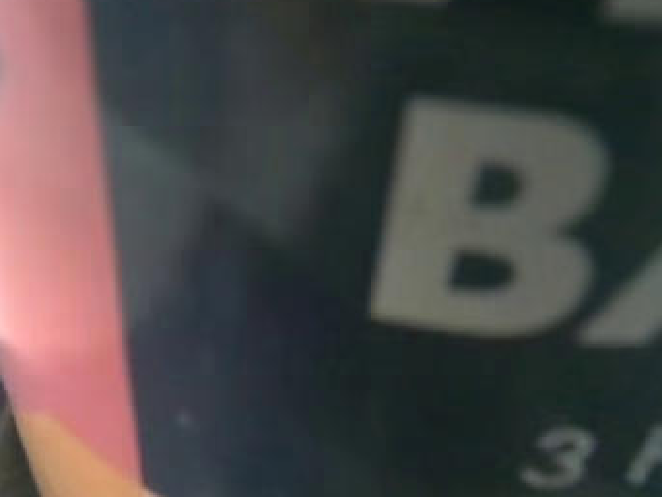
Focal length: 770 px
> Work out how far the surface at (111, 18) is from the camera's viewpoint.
2.0 inches.
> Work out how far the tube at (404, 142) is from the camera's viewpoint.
2.1 inches.
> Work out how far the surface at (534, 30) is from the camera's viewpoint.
2.0 inches.
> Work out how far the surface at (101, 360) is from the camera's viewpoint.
2.7 inches.
